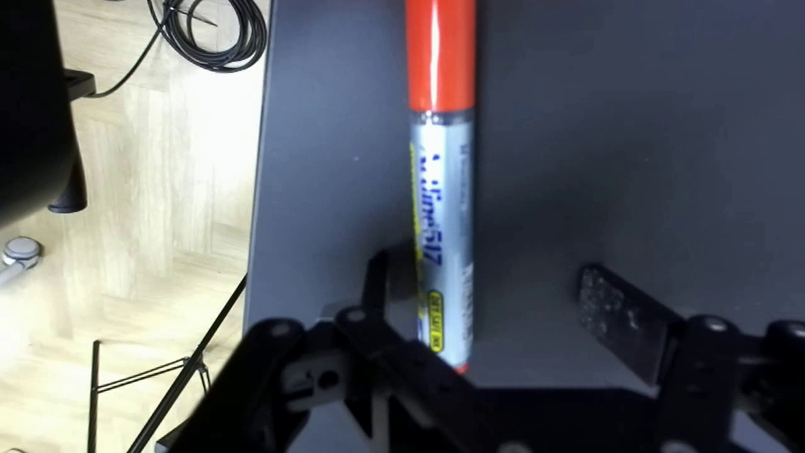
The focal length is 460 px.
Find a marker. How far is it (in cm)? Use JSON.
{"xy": [440, 19], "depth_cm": 11.8}
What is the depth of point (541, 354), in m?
0.18
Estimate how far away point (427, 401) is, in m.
0.08
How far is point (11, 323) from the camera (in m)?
1.20
